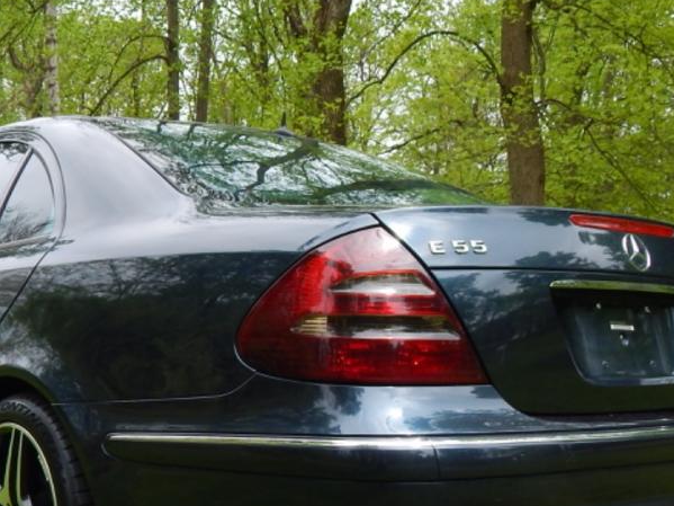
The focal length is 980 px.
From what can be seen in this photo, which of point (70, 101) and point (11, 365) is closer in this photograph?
point (11, 365)

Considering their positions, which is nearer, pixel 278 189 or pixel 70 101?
pixel 278 189

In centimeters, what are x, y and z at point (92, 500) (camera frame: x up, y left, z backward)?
(-62, 61, -237)

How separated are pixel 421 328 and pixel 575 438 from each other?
0.43m

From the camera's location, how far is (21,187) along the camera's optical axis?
3.16 metres

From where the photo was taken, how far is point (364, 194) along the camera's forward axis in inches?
108

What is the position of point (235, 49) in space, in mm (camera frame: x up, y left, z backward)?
(3012, 1533, -14992)

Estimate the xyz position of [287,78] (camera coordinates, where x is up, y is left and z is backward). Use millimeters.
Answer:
(2265, 669, -13202)

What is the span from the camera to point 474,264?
7.20 ft

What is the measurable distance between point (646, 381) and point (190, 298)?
113cm

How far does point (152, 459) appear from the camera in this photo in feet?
7.27

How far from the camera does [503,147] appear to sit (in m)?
14.3

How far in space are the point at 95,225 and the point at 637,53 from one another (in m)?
11.8

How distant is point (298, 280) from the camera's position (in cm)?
211

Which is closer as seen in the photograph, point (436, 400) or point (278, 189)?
point (436, 400)

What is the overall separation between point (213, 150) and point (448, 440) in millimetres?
1423

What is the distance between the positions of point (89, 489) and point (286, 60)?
468 inches

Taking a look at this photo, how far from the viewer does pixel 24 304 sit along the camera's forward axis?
2700 mm

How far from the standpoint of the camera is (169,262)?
2.36 metres

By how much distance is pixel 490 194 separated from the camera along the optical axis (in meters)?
19.8

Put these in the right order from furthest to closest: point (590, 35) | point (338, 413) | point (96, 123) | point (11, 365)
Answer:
point (590, 35), point (96, 123), point (11, 365), point (338, 413)

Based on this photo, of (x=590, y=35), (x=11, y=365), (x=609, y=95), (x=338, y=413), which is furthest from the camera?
(x=609, y=95)

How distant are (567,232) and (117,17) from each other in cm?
1360
